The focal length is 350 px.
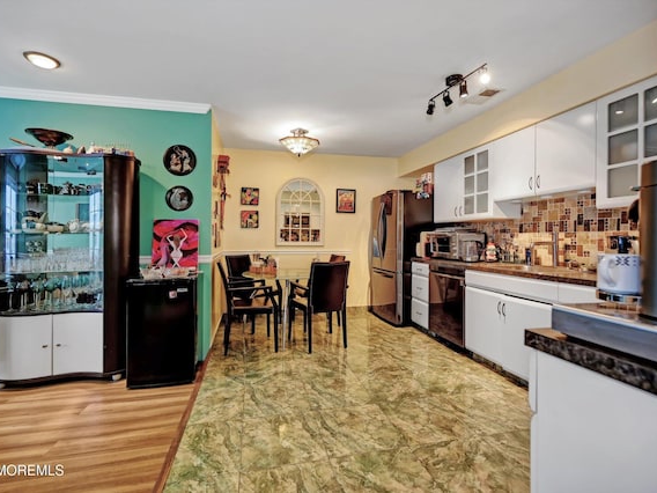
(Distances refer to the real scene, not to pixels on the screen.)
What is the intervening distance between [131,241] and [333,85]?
223 centimetres

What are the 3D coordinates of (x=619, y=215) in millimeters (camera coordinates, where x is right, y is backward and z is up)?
(2256, -2784, 238)

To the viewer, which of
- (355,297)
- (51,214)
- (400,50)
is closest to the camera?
(400,50)

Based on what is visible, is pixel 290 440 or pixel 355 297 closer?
pixel 290 440

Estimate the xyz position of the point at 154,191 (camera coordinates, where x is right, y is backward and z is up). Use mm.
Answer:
(-1670, -3283, 525)

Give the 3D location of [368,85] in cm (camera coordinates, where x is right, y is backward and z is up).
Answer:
(34, -304, 140)

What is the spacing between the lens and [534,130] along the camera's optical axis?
3.11m

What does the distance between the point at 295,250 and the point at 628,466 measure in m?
4.95

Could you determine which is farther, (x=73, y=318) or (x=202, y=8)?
(x=73, y=318)

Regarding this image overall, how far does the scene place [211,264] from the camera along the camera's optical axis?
138 inches

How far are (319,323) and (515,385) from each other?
2.54 meters

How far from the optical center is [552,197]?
126 inches

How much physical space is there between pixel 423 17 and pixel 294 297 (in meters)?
2.92

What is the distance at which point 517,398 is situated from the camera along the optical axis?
2.66 metres

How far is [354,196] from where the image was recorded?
5.72 meters

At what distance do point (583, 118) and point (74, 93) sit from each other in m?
4.24

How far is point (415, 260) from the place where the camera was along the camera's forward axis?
4.46 meters

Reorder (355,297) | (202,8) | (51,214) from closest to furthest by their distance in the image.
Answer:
(202,8) < (51,214) < (355,297)

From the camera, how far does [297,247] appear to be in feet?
18.2

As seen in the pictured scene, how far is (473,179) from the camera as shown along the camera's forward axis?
3948 mm

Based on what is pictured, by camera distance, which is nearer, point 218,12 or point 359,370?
point 218,12

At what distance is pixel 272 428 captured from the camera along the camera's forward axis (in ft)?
7.21

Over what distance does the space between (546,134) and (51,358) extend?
4.50 metres
